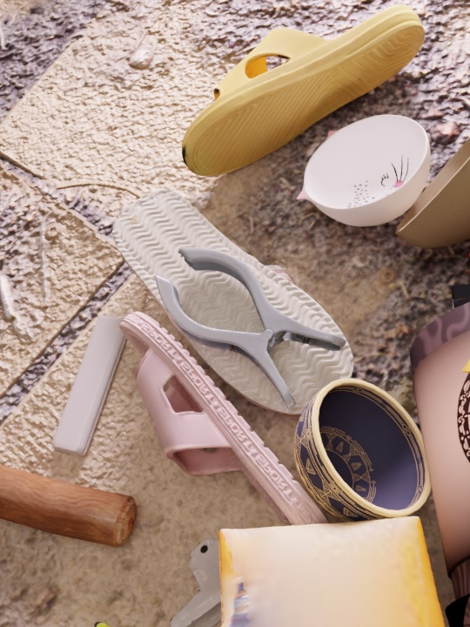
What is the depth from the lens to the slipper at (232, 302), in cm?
70.9
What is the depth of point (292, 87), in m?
0.725
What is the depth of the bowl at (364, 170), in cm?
71.9
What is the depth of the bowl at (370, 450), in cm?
61.5
